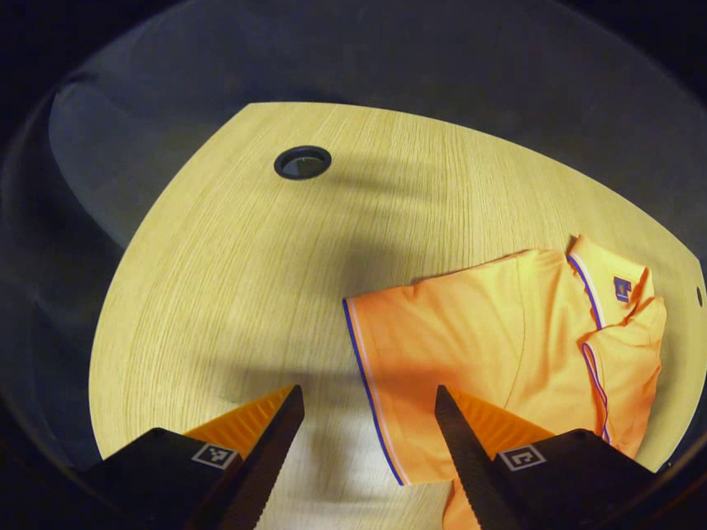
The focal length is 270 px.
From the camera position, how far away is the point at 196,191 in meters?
0.24

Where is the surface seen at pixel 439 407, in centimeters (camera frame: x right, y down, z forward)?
(4.9, 9.2, 12.6)

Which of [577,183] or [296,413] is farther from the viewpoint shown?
[577,183]

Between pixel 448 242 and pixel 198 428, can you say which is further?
pixel 448 242

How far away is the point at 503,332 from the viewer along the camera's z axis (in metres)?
0.17

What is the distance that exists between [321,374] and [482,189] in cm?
24.9

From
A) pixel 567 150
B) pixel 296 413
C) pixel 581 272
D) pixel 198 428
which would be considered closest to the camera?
pixel 198 428

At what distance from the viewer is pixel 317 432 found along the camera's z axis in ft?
0.48

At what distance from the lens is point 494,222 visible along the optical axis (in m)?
0.22

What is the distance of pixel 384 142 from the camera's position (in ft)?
0.90

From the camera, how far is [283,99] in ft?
0.97

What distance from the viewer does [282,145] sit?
0.886ft

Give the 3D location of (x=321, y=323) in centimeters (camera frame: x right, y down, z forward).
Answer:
(-2.3, 4.7, 18.1)

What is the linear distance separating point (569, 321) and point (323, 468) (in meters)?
0.25

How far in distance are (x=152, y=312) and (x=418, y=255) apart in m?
0.24

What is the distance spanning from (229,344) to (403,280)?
141 millimetres

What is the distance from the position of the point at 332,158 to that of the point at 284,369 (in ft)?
0.76

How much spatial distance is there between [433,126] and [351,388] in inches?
13.53

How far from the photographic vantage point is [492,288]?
0.19m

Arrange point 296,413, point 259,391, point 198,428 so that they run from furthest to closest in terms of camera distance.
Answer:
point 259,391 → point 296,413 → point 198,428

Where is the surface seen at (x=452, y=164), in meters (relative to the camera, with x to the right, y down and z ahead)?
(0.108, -0.131, 0.262)

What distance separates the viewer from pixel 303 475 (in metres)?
0.13
